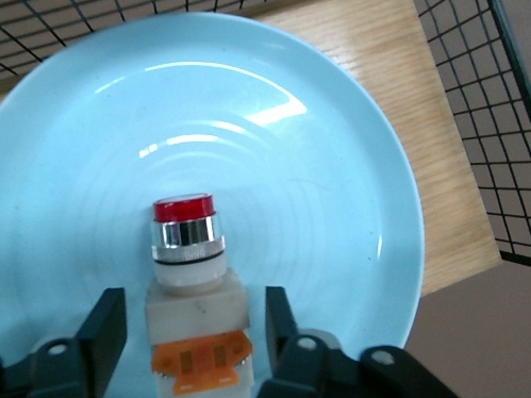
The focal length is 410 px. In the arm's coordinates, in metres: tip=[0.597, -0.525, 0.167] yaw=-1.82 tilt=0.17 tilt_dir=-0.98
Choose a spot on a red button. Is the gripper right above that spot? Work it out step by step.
Red button: at (186, 249)
Spot straight below the gripper: (195, 308)
Offset right in the image: about -0.003 m
Offset up in the image: about 0.022 m
Image right, in the arm's axes = (cos(yaw), sin(yaw)) = (cos(-1.82), sin(-1.82)) = (-0.247, -0.969)
Image up, in the arm's axes = (-sin(yaw), cos(yaw)) = (0.969, -0.247)
Move = offset right * image right + offset up * image up = -0.003 * (-0.247, -0.969) + 0.022 * (0.969, -0.247) = (0.022, -0.003) m
Goal = tip + move = (0.597, -0.525) + (0.022, -0.003) = (0.619, -0.528) m
Distance to move = sqrt(0.022^2 + (-0.003)^2) = 0.022 m
Lined up (within 0.02 m)? 0.022 >= 0.02, so no
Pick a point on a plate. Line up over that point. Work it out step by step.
Plate: at (60, 189)
Spot straight below the gripper: (195, 308)
Offset right in the image: about -0.062 m
Offset up in the image: about 0.047 m
Image right, in the arm's axes = (cos(yaw), sin(yaw)) = (cos(-1.82), sin(-1.82)) = (-0.247, -0.969)
Image up, in the arm's axes = (-sin(yaw), cos(yaw)) = (0.969, -0.247)
Move = offset right * image right + offset up * image up = -0.062 * (-0.247, -0.969) + 0.047 * (0.969, -0.247) = (0.061, 0.048) m
Goal = tip + move = (0.597, -0.525) + (0.061, 0.048) = (0.658, -0.477) m
Distance to move = sqrt(0.061^2 + 0.048^2) = 0.078 m
Lined up before moving (within 0.02 m)? 0.078 >= 0.02, so no
